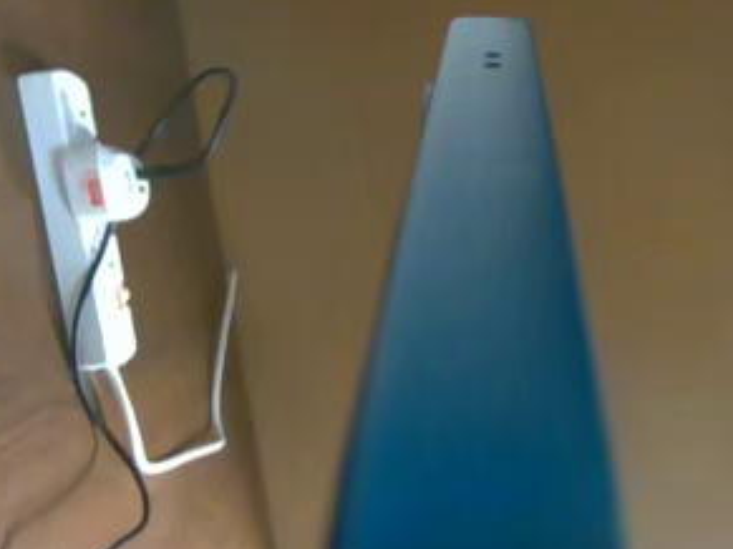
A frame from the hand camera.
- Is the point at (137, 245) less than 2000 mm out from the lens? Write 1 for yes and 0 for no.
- 1
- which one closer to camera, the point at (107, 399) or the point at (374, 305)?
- The closer one is the point at (107, 399).
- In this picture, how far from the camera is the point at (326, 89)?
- It's 981 mm away.
